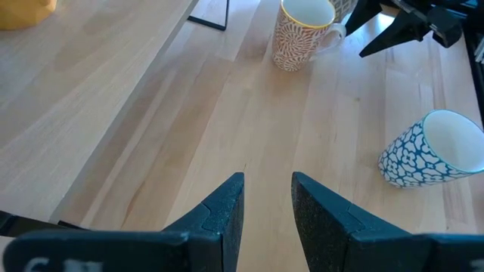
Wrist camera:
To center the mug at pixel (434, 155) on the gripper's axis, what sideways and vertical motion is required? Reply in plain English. To line the gripper up with the mug at pixel (434, 155) in its own frame, it should move 208mm right and 58mm down.
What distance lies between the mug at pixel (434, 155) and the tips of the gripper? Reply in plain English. The mug at pixel (434, 155) is located 268mm from the end effector's fingertips.
